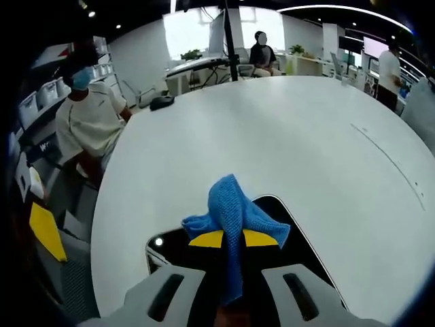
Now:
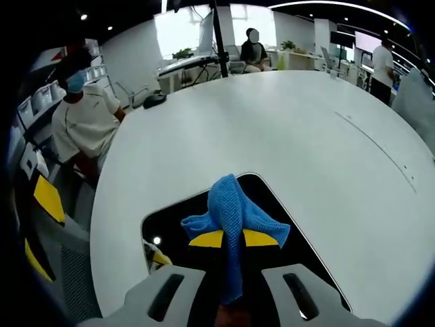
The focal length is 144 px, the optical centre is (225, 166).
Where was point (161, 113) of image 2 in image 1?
[168, 115]
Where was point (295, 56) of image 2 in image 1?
[303, 60]
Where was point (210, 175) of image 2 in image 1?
hidden
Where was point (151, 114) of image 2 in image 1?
[158, 116]
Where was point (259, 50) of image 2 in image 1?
[269, 54]
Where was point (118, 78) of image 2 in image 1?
[125, 76]
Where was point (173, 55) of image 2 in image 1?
[182, 56]
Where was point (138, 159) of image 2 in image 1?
[144, 163]
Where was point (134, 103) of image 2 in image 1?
[141, 102]
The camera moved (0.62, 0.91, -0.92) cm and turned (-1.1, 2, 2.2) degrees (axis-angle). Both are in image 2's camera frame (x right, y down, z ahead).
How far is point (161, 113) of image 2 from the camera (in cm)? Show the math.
Match in image 1: (168, 115)
Lens distortion: too large to triangulate
Estimated depth ≈ 37.2 cm
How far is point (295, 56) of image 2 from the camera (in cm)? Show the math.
Match in image 1: (303, 60)
Lens distortion: too large to triangulate
Estimated depth ≈ 244.4 cm
